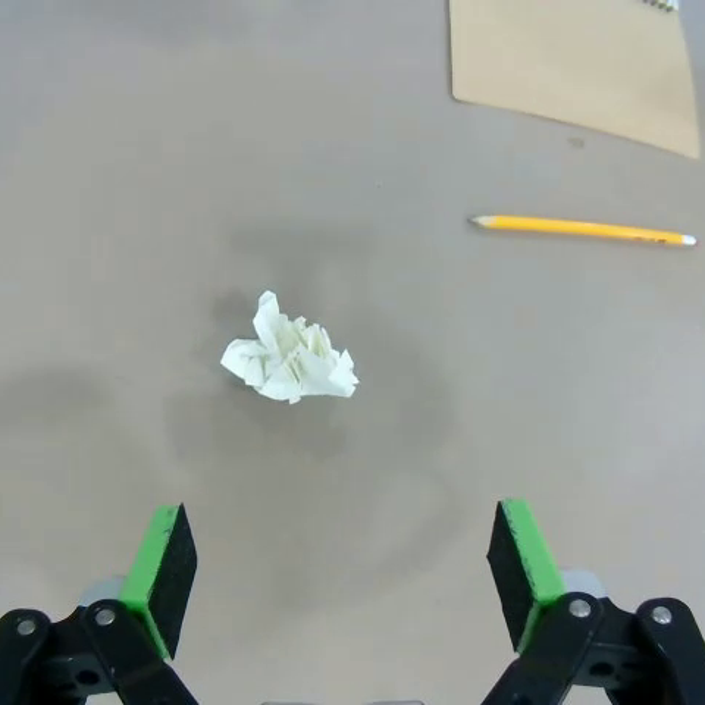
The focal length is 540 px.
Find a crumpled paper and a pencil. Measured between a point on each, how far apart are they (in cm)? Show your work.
Crumpled paper: at (288, 357), depth ~ 26.7 cm
Pencil: at (583, 229), depth ~ 30.8 cm
Offset in the image plane ~ 19.6 cm
Depth offset = 30.8 - 26.7 = 4.1 cm
Total distance = sqrt(offset in the image plane**2 + depth offset**2) = sqrt(19.6**2 + 4.1**2) = 20.0 cm
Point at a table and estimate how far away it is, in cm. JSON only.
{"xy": [72, 294], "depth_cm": 27.0}
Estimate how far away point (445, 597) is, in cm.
31.7
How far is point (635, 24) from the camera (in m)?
0.31
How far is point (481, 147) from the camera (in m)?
0.30
